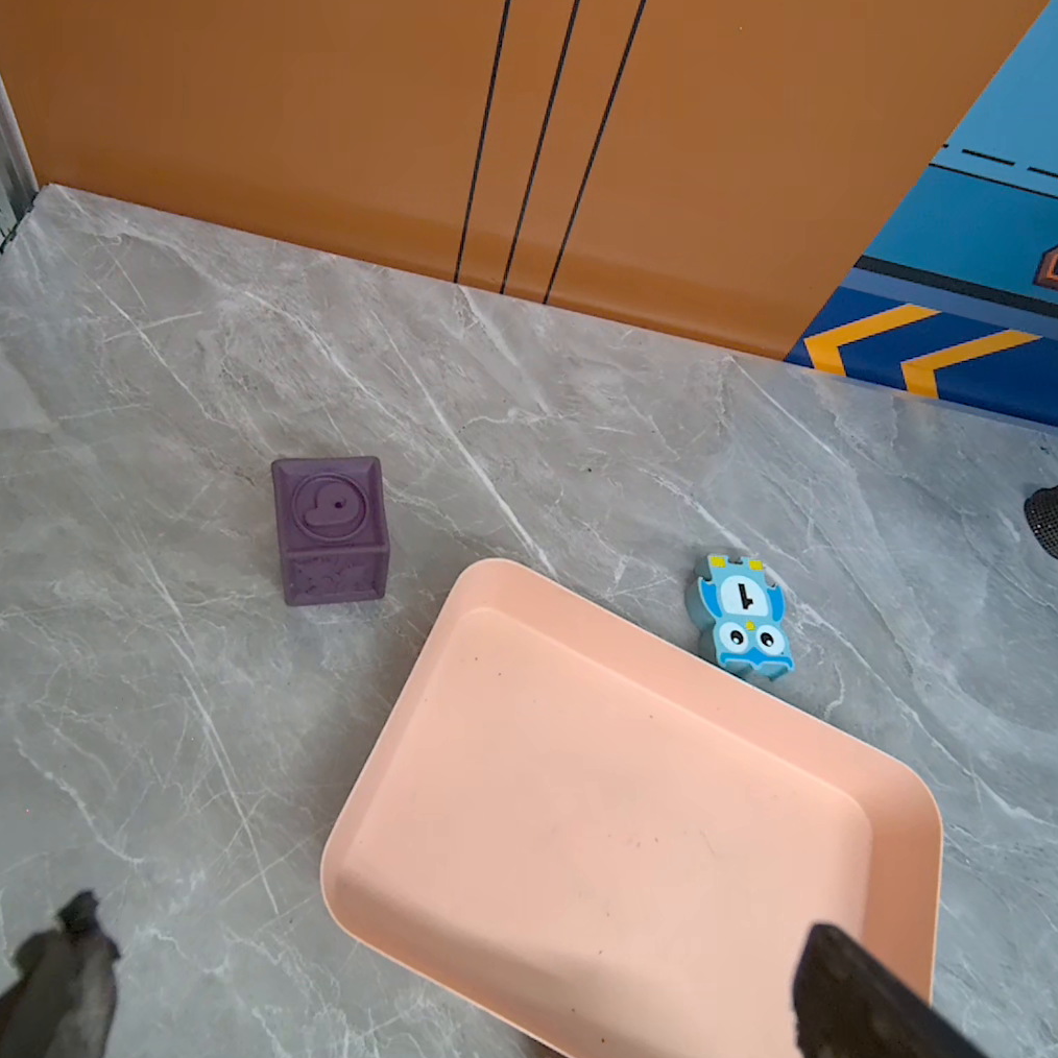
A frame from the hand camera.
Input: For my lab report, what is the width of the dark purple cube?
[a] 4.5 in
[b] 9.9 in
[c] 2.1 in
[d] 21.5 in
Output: [c]
